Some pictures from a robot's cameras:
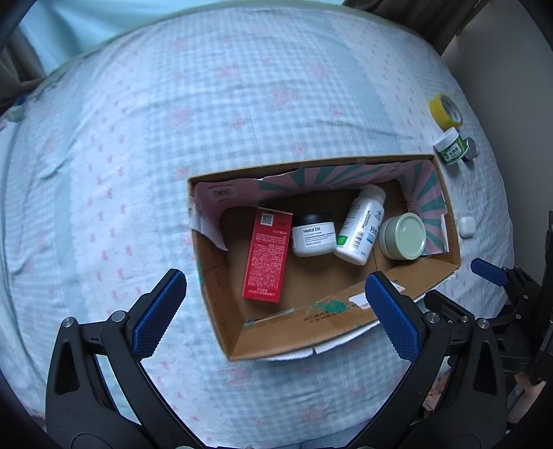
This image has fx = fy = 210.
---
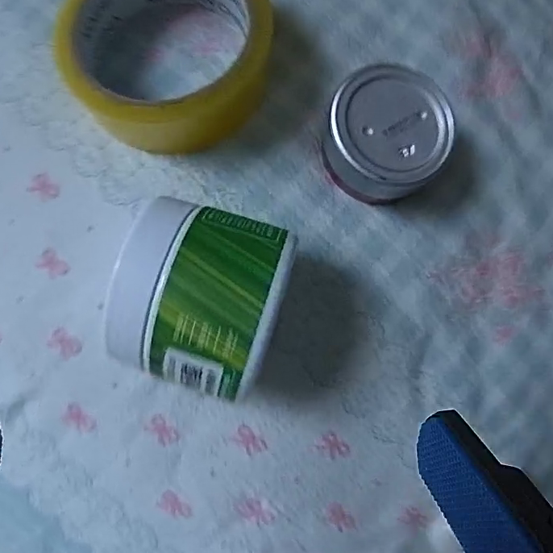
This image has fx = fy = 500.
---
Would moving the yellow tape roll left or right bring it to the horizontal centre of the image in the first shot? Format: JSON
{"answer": "left"}
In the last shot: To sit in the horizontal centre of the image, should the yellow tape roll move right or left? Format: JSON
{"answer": "right"}
